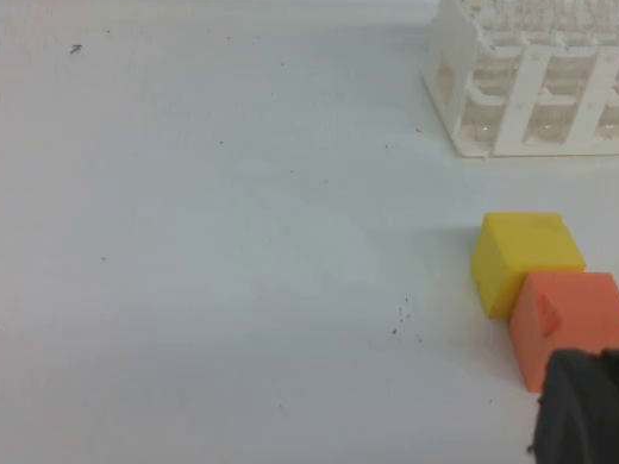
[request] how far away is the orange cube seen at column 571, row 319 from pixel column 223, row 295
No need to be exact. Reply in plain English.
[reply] Approximately 6 inches.
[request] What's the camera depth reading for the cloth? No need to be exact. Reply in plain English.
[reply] The camera can't see the cloth from here.
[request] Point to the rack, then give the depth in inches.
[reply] column 579, row 85, 14 inches
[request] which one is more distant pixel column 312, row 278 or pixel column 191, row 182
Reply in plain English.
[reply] That would be pixel column 191, row 182.
